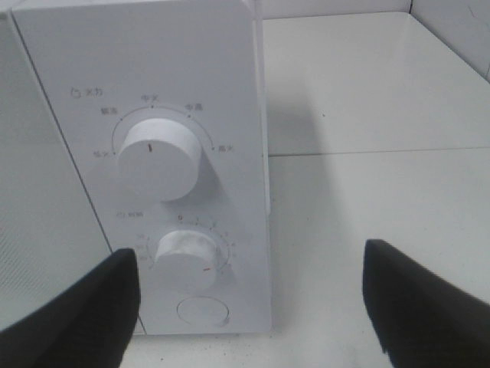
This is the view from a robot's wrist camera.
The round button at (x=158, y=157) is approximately 34 mm in width.
